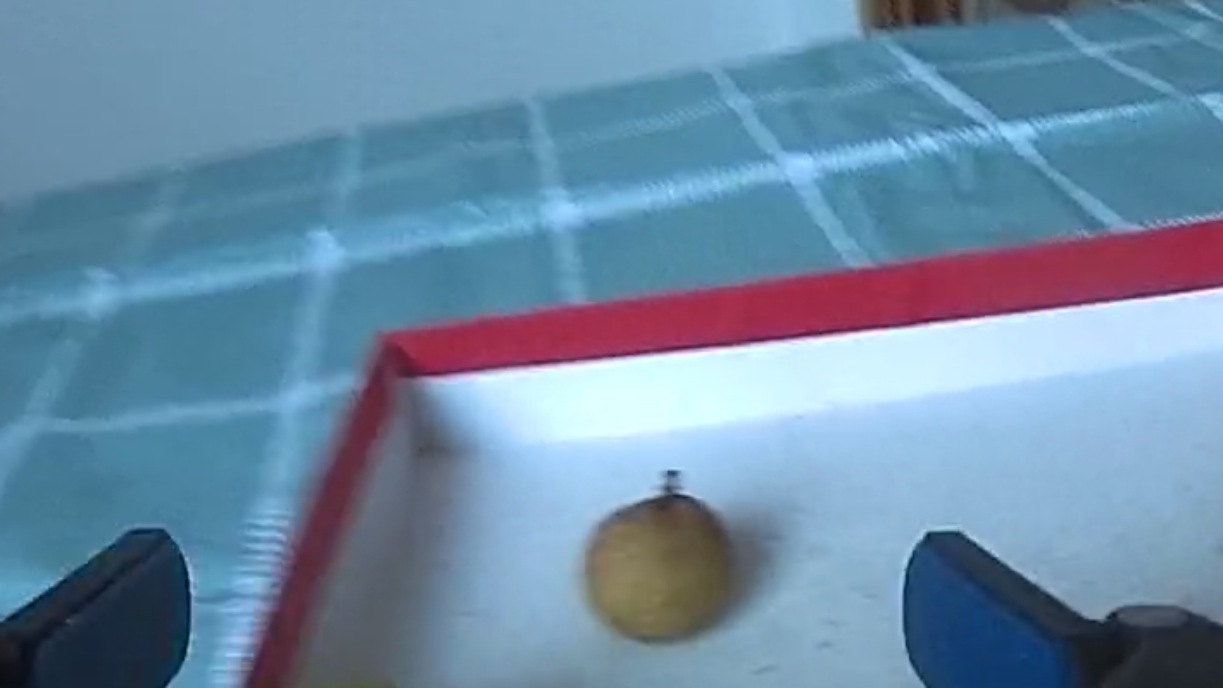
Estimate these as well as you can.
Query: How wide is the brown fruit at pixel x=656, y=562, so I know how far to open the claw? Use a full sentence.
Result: The true width of the brown fruit at pixel x=656, y=562 is 2.9 cm.
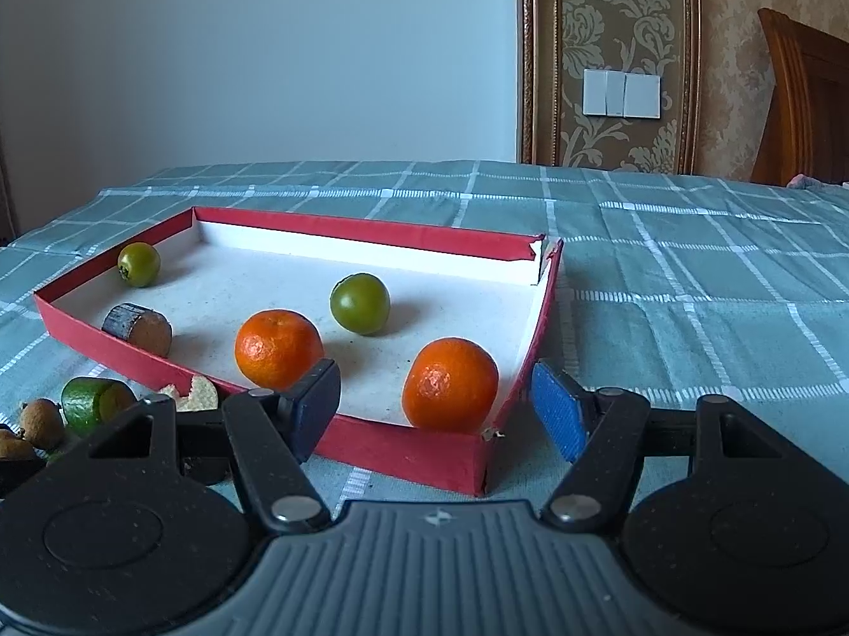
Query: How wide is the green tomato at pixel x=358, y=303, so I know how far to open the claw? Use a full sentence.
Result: The true width of the green tomato at pixel x=358, y=303 is 3.5 cm.
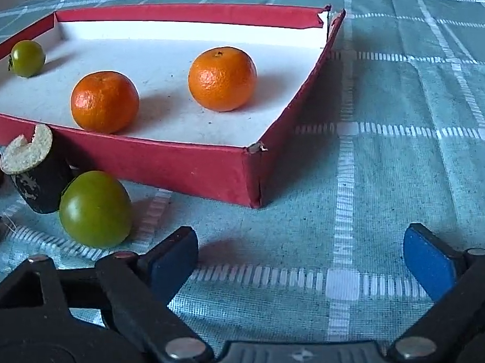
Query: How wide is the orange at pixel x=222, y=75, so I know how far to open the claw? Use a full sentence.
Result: The true width of the orange at pixel x=222, y=75 is 4.3 cm.
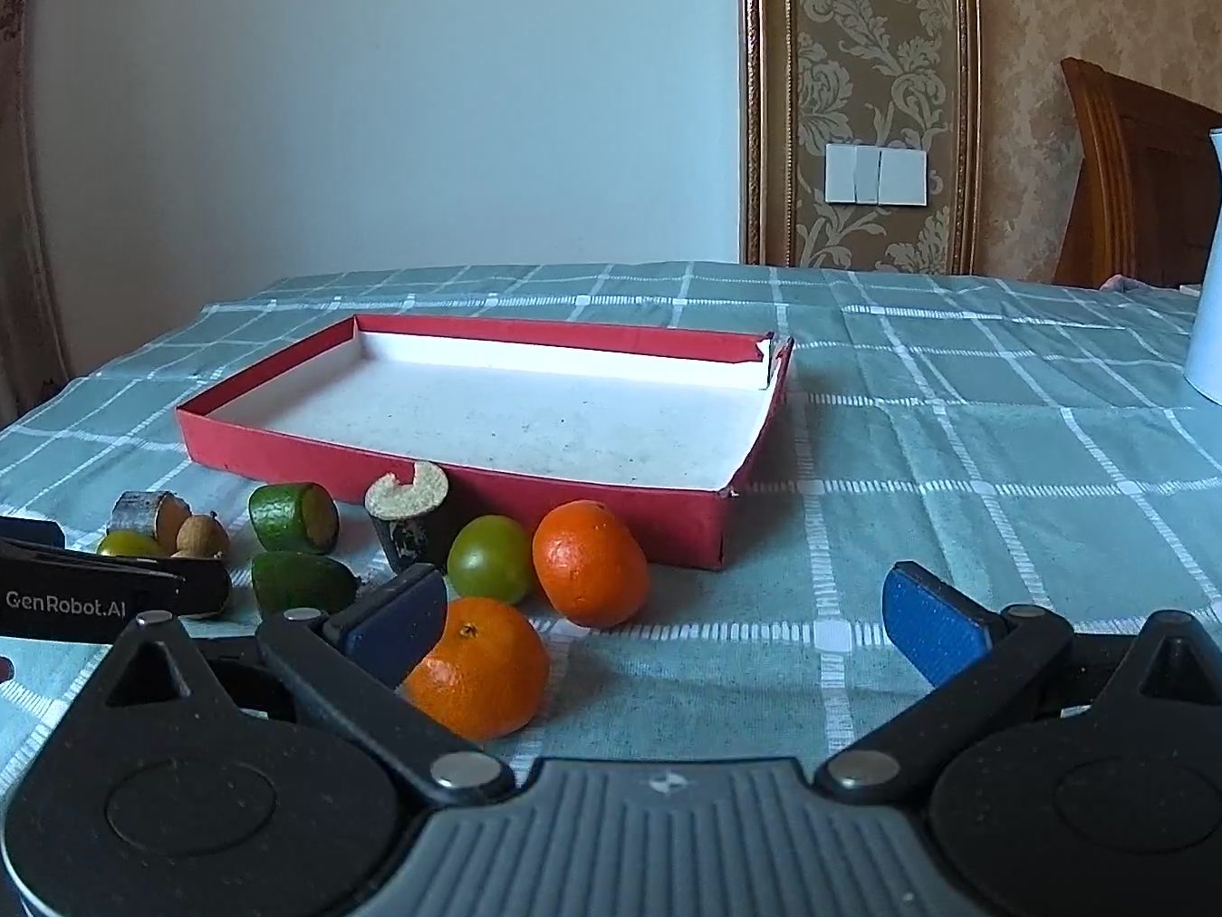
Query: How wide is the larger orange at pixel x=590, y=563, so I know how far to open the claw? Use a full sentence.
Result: The true width of the larger orange at pixel x=590, y=563 is 3.4 cm.
